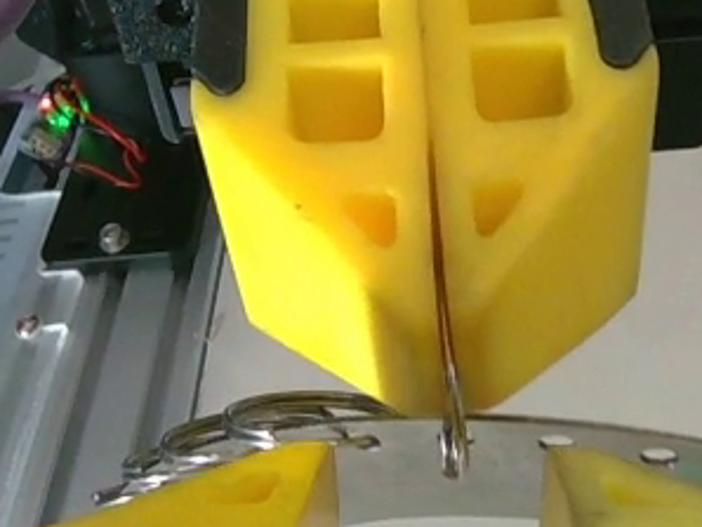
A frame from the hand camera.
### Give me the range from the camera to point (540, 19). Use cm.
around 9.8 centimeters

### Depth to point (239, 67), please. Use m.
around 0.099 meters

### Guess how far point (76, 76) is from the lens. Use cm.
around 41.3 centimeters

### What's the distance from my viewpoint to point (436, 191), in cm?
around 9.1 centimeters

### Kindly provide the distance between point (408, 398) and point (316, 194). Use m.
around 0.022 meters

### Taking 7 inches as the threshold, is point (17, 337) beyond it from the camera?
yes

